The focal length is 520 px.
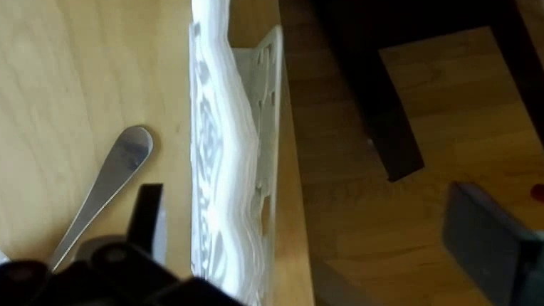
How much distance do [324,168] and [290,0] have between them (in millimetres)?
372

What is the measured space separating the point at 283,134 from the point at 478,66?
3.131ft

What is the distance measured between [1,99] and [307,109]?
33.99 inches

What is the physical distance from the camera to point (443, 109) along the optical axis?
1.20 metres

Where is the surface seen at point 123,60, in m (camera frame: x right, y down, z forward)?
(-0.100, -0.062, 0.342)

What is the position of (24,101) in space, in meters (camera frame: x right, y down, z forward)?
(-0.167, -0.035, 0.336)

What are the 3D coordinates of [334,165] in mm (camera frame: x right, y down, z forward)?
(134, 27, 1178)

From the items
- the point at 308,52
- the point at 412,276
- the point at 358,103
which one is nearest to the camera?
the point at 358,103

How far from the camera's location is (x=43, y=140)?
34.1 centimetres

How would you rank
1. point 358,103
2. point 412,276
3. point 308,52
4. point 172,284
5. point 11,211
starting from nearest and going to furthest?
point 172,284 → point 11,211 → point 358,103 → point 308,52 → point 412,276

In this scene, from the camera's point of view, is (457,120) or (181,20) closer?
(181,20)

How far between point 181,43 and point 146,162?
0.09 metres

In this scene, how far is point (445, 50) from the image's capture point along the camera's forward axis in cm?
118.0

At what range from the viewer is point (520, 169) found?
124.3cm

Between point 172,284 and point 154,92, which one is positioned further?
point 154,92

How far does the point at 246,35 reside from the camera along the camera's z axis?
0.35 meters

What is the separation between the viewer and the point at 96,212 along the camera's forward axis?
0.35 meters

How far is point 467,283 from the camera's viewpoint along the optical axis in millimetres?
1261

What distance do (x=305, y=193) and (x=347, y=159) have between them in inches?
4.65

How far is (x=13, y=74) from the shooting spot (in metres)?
0.33

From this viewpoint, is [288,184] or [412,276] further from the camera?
[412,276]

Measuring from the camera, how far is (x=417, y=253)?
1233mm

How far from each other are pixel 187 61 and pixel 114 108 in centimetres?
5.9
